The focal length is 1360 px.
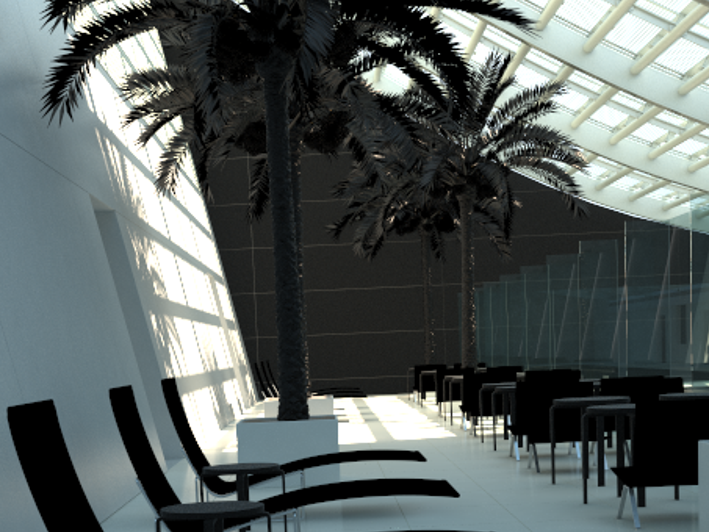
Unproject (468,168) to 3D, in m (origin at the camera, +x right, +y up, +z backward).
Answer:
(2.21, 1.83, -27.35)

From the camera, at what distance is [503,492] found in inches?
472

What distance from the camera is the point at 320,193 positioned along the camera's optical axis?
38752 mm

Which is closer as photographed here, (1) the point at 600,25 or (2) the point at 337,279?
(1) the point at 600,25

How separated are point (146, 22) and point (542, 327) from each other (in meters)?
12.2

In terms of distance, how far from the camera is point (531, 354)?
2471 centimetres

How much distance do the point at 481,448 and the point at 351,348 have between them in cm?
2138

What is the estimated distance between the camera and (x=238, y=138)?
65.0 ft

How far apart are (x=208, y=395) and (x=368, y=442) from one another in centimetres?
504

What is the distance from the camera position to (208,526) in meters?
6.89

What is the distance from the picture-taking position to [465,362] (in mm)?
27111

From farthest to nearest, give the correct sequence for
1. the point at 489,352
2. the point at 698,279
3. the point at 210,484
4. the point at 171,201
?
the point at 489,352
the point at 171,201
the point at 698,279
the point at 210,484

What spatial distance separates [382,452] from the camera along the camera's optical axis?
1113 centimetres

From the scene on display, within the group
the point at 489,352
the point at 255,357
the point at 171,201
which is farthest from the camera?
the point at 255,357

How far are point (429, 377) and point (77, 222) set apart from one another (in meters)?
17.8

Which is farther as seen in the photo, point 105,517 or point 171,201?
point 171,201

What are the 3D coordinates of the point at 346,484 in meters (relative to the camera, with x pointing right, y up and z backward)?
(-0.05, -1.39, -8.69)

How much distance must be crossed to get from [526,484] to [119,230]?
289 inches

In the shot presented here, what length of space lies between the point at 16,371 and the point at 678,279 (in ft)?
28.8

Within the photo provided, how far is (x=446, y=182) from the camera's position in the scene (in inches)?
1076

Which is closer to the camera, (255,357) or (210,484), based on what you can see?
(210,484)

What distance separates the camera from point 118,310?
50.6ft

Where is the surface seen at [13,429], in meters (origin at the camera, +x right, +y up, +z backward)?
(-1.35, -0.64, -5.35)
